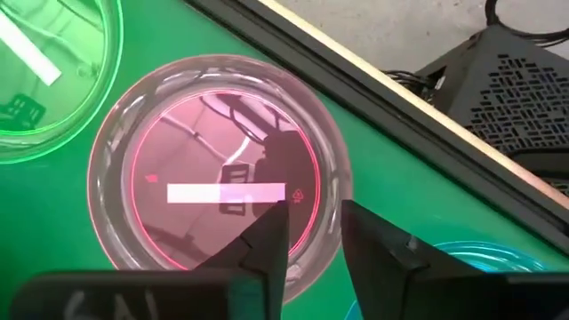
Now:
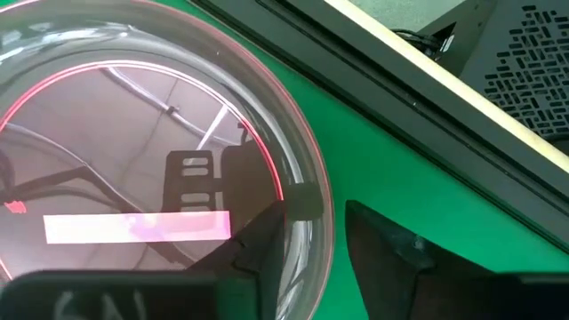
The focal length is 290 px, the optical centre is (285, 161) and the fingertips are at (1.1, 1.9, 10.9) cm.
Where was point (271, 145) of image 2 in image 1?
[311, 140]
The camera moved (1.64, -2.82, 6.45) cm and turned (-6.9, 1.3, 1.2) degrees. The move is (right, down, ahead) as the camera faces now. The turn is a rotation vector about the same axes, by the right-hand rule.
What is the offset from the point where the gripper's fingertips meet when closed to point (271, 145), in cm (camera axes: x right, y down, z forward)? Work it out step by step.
Match in image 1: (311, 140)
Lens distortion: small
Corrected for the turn = (311, 140) rotated by (6.9, -1.3, -1.2) degrees = (304, 104)
Parallax in y = 104 − 145 = -41 px
Pixels from centre = 104 − 161 = -57 px
Depth = (focal length × move down − pixels from centre × move ahead) / parallax = (290 × (-2.82) − (-57) × 6.45) / (-41) = (-817.8 − (-367.65)) / (-41) = -450.15 / (-41) = 11.0 cm
Right of the camera = (x − centre x) × depth / focal length = (271 − 285) × 11.0 / 290 = -0.5 cm
Down from the camera = (y − centre y) × depth / focal length = (145 − 161) × 11.0 / 290 = -0.6 cm
Offset = (right, down, depth) − fingertips = (-0.5, -0.6, 11.0) − (1.1, 1.9, 10.9) = (-1.6, -2.5, 0.1) cm
Between the fingers? no
